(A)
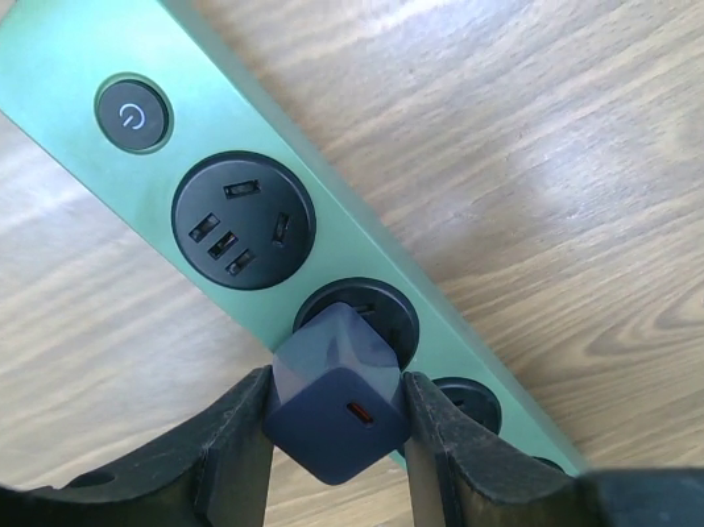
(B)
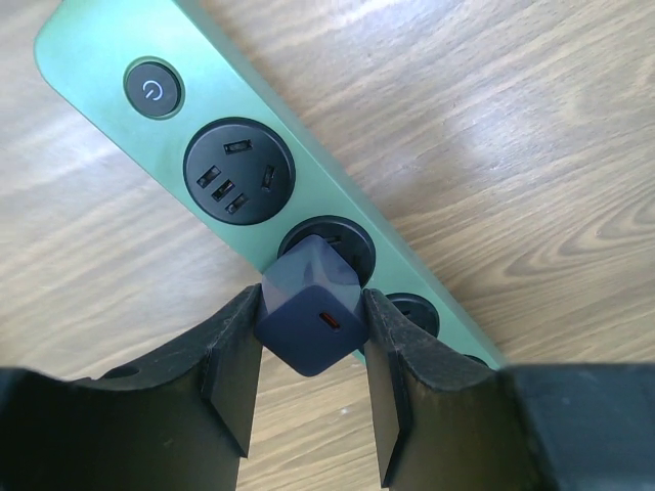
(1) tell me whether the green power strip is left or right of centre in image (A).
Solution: Left
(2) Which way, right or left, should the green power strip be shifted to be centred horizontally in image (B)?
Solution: Right
